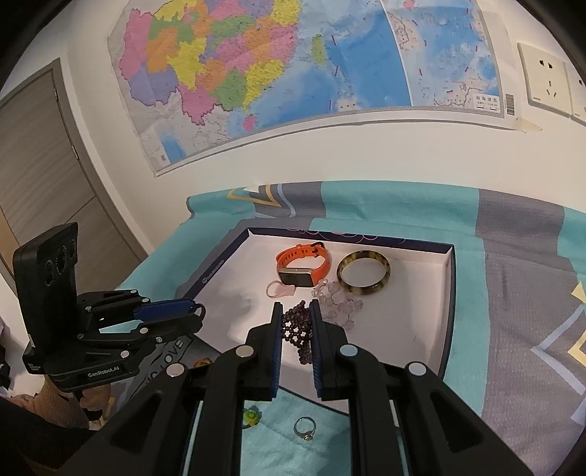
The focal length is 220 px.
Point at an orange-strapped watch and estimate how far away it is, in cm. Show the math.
Pixel: (297, 276)
Edge pixels: (277, 269), (330, 262)
Span in pixels = sqrt((330 - 277)^2 + (269 - 262)^2) = 53 px
True span: about 6.3 cm
Depth = focal length * true span / span in pixels = 220 * 6.3 / 53 = 26.2 cm
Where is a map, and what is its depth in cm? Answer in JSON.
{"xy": [208, 73], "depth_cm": 30.3}
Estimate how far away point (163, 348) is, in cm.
24.9
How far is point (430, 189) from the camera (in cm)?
26.8
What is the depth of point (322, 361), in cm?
7.5
